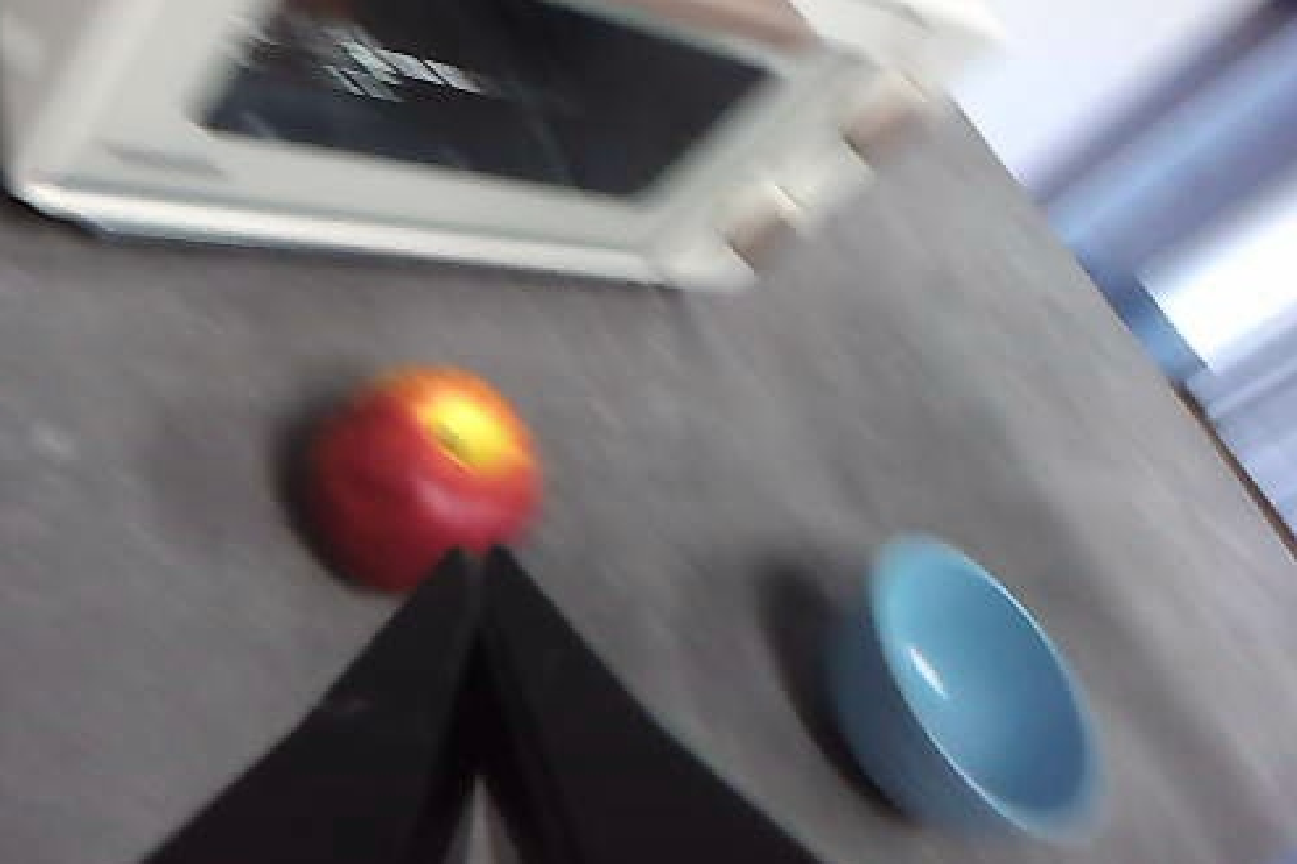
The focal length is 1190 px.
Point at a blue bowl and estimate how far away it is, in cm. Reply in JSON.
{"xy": [959, 705], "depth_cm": 53.1}
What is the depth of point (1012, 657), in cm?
52.8
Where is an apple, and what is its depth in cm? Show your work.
Location: (421, 468)
Edge pixels: (312, 520), (522, 424)
Apparent span = √((522 - 312)² + (520 - 424)²) = 231 px
True span ≈ 7.7 cm
Depth = focal length × true span / apparent span = 1190 × 7.7 / 231 = 39.7 cm
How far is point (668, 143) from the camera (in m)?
0.495
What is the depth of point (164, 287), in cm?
43.7
